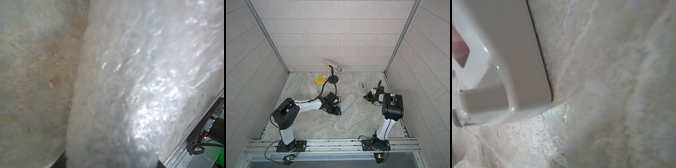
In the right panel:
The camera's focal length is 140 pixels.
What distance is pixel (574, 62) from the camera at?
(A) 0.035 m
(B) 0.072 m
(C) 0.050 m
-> (B)
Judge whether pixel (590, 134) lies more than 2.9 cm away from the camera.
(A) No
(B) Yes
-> (B)
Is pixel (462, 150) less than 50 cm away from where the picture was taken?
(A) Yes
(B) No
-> (A)
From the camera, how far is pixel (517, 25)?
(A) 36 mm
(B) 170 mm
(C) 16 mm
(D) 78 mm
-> (D)
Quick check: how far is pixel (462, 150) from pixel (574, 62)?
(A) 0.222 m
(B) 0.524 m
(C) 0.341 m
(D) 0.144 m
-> (C)
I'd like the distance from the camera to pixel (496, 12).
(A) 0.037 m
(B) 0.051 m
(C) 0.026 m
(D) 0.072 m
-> (D)
